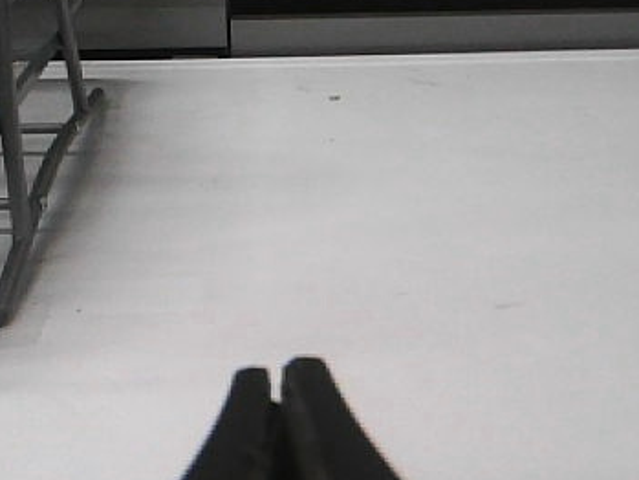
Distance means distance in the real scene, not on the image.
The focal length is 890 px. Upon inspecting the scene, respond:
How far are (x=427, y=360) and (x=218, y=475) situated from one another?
0.33 meters

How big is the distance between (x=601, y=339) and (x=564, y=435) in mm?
68

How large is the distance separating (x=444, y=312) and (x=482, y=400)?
0.205 ft

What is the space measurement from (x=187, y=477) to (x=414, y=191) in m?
0.47

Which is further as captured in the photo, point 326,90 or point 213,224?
point 326,90

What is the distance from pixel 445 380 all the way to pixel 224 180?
0.744 ft

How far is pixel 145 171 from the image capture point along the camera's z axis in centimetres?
58.0

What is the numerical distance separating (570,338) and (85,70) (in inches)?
18.76

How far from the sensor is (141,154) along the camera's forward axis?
1.971 ft

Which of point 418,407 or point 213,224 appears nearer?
point 418,407

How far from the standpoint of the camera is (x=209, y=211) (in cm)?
53.3

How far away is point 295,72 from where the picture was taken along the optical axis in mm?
725

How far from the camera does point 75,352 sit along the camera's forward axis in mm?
421

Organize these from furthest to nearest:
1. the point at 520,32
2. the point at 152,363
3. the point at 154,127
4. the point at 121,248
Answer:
the point at 520,32
the point at 154,127
the point at 121,248
the point at 152,363

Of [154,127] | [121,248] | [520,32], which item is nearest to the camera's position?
[121,248]

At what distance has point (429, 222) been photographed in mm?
516

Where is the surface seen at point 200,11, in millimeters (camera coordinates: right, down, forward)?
(-96, -183, 709)

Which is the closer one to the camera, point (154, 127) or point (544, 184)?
point (544, 184)

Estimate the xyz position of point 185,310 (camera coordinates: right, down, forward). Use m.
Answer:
(-0.067, 0.035, 0.448)

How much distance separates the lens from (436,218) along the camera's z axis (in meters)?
0.52

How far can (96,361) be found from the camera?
16.37 inches

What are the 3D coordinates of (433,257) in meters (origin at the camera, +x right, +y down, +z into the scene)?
(0.061, 0.009, 0.483)

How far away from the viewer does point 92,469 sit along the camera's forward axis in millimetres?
359
